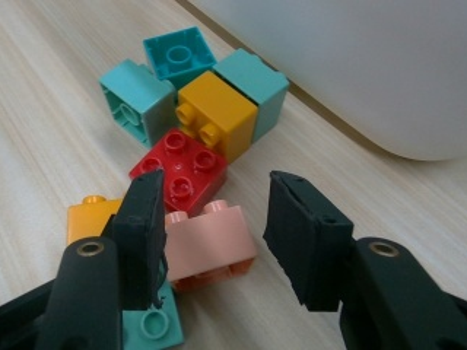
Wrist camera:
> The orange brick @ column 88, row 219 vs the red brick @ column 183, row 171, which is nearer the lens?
The orange brick.
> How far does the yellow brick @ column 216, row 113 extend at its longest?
40 mm.
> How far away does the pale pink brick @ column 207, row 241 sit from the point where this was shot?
96 mm.
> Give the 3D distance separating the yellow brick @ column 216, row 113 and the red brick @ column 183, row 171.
29 mm.
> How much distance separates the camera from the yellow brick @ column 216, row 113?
134 mm.
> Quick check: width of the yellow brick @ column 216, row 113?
27 mm.
